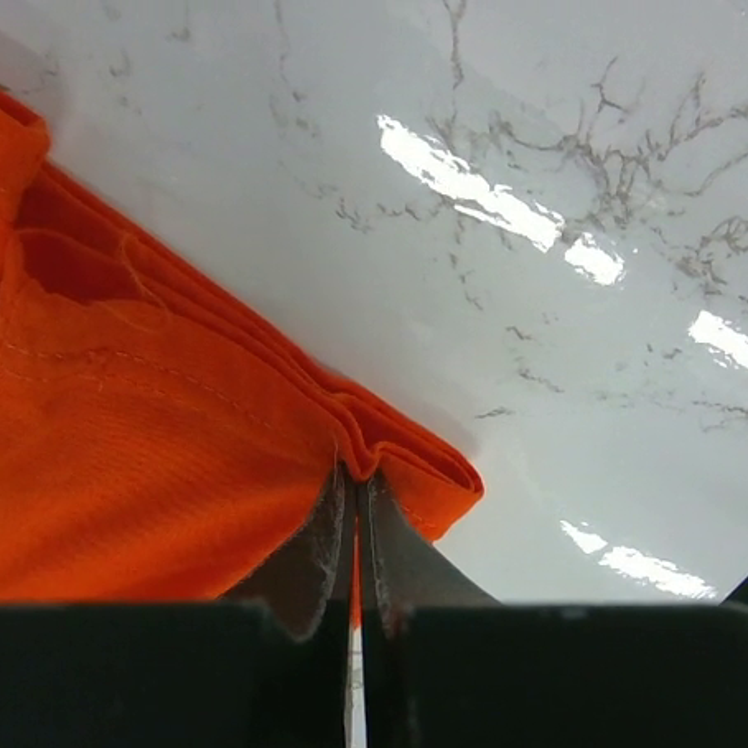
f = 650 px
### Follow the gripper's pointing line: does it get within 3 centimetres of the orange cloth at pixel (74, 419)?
no

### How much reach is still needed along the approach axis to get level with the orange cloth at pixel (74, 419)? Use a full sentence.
The forward offset of the orange cloth at pixel (74, 419) from the gripper's fingertips along the approach axis is 0.3 inches.

